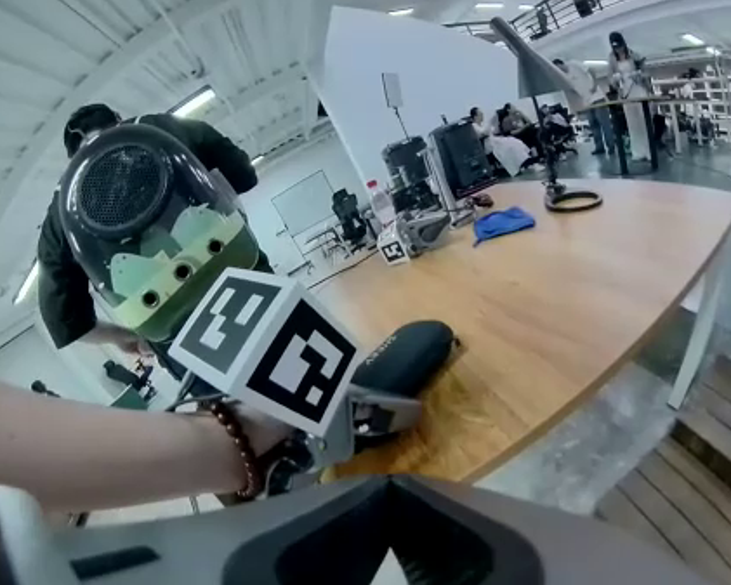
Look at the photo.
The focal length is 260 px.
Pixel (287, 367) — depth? 0.122 m
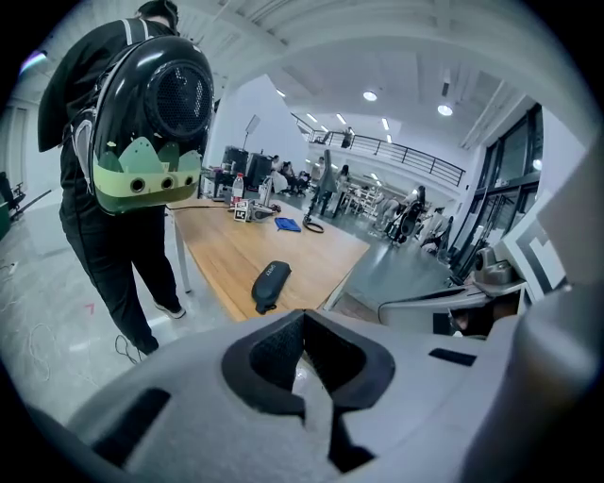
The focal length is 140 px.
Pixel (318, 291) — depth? 0.434 m
